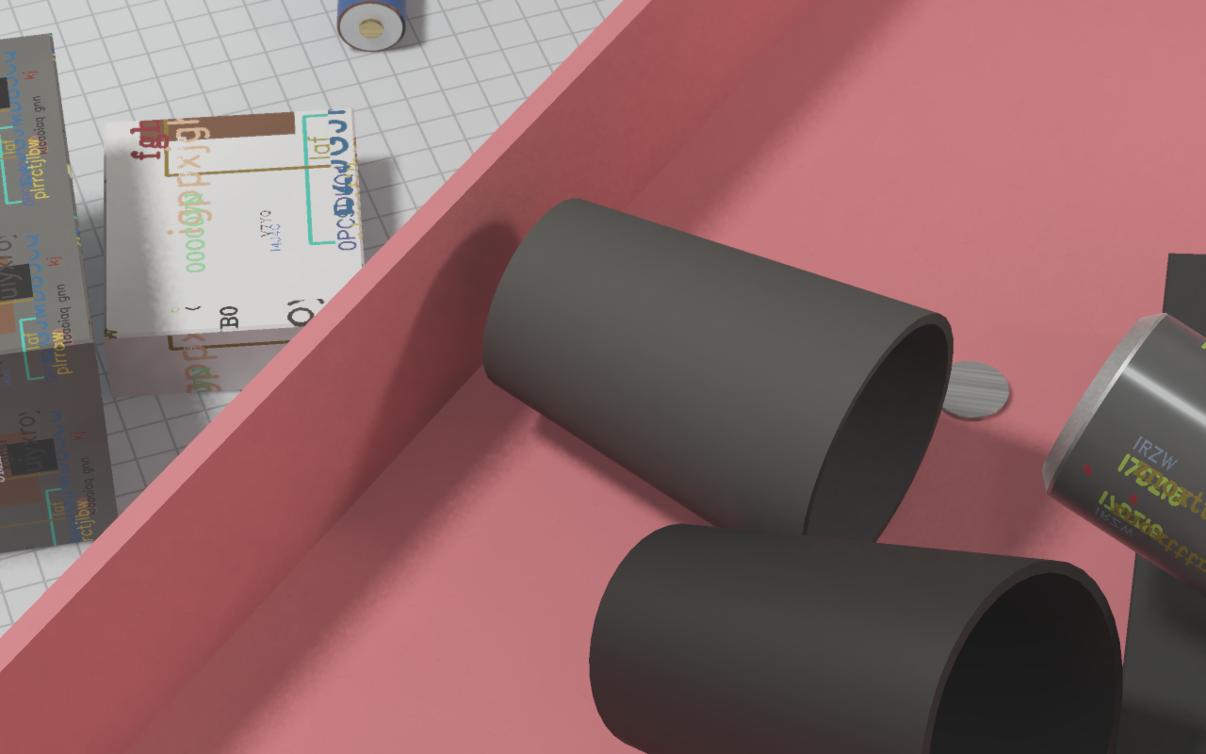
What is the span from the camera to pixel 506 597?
0.988 m

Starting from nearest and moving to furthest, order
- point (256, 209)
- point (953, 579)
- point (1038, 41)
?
point (953, 579) → point (256, 209) → point (1038, 41)

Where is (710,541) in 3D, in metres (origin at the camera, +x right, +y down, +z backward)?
(0.027, 0.041, -0.920)

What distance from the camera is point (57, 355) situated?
37.41 inches

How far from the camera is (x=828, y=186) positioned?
3.594 ft

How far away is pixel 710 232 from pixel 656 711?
0.214 m

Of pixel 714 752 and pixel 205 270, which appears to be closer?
pixel 714 752

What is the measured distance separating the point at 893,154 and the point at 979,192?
29 millimetres

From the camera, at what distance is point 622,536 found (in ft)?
3.290

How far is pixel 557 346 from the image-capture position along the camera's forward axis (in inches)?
38.40

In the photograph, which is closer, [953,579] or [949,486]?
[953,579]

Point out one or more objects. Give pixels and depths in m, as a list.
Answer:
- box [222,242]: 1.047 m
- coin [975,391]: 1.037 m

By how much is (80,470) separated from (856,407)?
20.9cm

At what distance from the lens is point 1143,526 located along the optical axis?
2.922ft

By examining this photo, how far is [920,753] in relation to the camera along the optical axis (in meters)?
0.843

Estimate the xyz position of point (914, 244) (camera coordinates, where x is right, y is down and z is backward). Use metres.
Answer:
(0.090, -0.038, -1.079)

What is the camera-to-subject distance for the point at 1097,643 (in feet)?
2.953

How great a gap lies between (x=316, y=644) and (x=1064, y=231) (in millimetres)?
260
